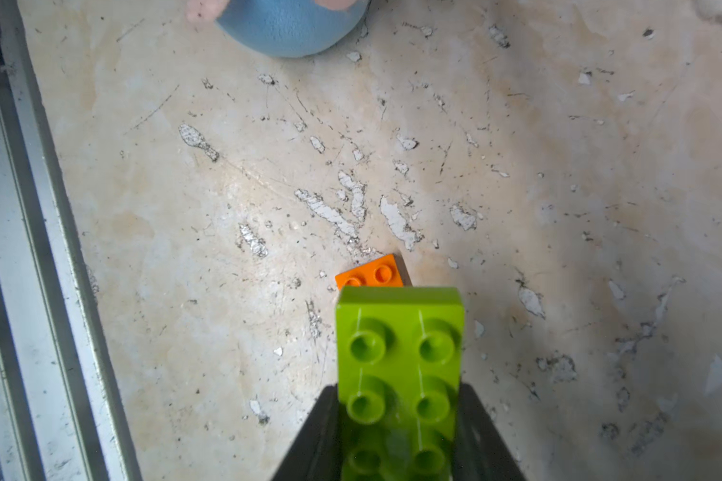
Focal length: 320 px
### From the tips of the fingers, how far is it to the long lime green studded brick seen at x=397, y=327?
34 mm

